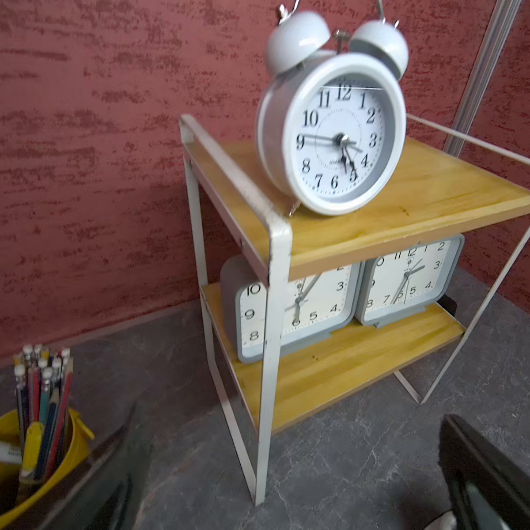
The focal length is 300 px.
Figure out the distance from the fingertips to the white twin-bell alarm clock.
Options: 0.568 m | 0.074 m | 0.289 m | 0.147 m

0.147 m

